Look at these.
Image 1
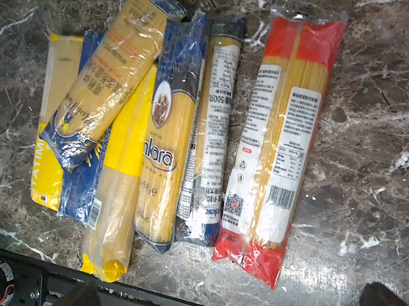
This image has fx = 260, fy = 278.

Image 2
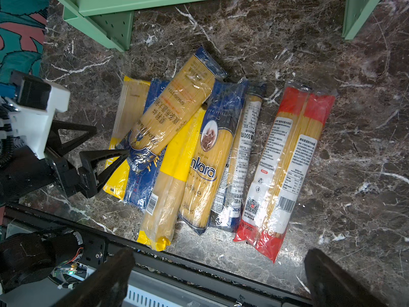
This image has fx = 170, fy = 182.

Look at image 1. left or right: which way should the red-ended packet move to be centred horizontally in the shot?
left
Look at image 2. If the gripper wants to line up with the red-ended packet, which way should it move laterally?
right
